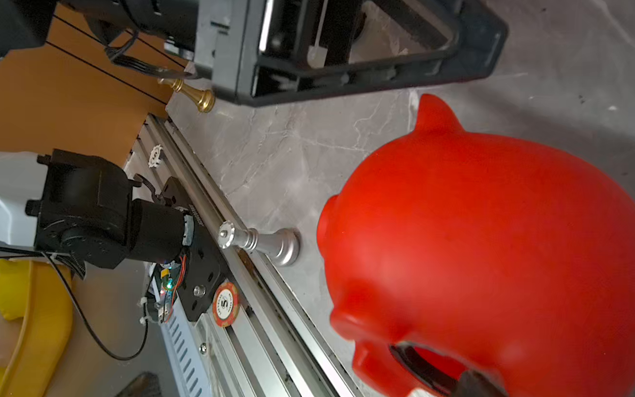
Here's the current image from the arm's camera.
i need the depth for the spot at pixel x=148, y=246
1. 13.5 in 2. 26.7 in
1
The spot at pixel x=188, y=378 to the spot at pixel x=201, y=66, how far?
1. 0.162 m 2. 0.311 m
2
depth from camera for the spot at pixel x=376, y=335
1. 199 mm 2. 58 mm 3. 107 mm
3
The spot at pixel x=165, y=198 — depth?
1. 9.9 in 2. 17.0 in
2
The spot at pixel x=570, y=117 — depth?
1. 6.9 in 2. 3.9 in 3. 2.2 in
1
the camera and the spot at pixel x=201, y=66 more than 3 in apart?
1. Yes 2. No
1
